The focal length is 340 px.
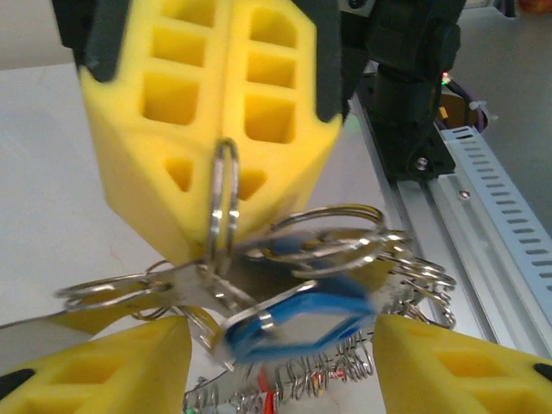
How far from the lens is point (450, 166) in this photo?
0.34 m

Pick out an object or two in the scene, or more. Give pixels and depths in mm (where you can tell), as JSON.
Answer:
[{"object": "thin grey metal wire keyring", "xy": [222, 194]}, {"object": "blue plastic tag", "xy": [297, 317], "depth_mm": 68}]

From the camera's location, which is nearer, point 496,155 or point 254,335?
point 254,335

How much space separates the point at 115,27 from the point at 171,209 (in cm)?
3.8

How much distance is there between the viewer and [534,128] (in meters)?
0.38

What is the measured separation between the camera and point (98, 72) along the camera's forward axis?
0.198 feet

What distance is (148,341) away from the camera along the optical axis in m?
0.08

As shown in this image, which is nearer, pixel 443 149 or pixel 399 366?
pixel 399 366

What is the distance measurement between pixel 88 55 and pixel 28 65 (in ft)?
2.55

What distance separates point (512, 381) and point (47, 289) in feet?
1.14

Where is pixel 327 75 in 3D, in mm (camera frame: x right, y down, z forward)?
(11, -29, 74)

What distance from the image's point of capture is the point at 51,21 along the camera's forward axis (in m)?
0.60

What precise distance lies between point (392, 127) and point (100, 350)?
36.6cm

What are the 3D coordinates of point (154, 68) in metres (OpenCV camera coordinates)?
(-0.023, -0.026, 0.063)

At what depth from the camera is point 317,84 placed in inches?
2.84

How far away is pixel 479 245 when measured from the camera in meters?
0.29

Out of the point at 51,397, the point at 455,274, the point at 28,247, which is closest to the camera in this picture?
the point at 51,397

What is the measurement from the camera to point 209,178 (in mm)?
60
